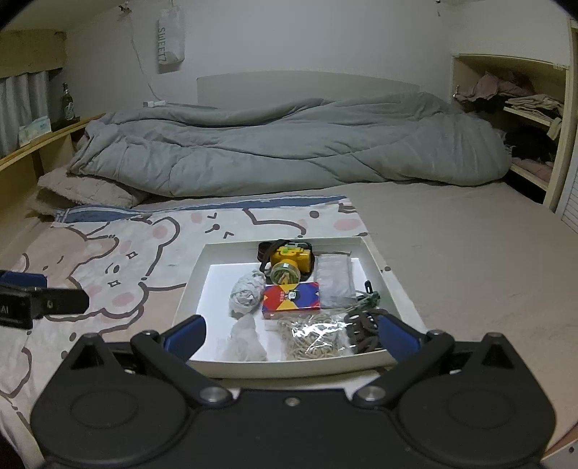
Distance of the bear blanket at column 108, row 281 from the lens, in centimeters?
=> approx. 48.5 centimeters
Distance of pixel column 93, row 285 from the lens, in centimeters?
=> approx. 47.2 centimeters
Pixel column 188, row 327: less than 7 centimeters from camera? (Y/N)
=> N
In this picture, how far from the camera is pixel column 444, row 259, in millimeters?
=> approx. 549 millimeters
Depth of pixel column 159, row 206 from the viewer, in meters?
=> approx. 0.807 meters
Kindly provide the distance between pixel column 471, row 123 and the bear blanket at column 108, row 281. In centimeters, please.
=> approx. 144.2 centimeters
